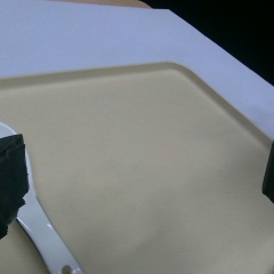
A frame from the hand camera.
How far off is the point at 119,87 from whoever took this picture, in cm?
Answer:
Estimated at 29.9 cm.
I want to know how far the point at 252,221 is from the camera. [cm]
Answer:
Roughly 22.8 cm.
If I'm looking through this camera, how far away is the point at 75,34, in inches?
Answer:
Its depth is about 14.2 in.
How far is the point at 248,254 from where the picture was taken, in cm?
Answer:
Estimated at 20.3 cm.
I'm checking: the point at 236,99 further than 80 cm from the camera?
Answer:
no
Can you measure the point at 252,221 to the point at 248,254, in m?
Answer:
0.034 m or so.
